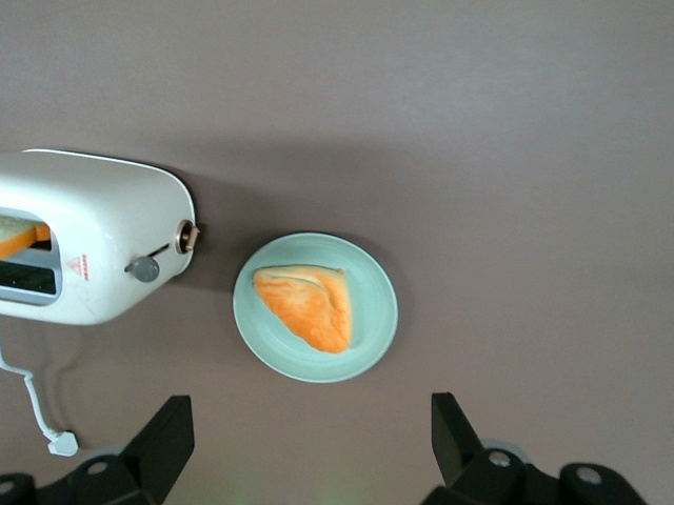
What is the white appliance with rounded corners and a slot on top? A toaster
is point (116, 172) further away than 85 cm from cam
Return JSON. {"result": false}
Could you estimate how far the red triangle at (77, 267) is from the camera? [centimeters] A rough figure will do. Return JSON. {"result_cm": 34}
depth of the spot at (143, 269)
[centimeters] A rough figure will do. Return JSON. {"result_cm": 36}
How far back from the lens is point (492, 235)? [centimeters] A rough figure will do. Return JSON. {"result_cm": 46}
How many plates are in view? One
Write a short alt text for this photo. Robot gripper above a tabletop kitchen scene
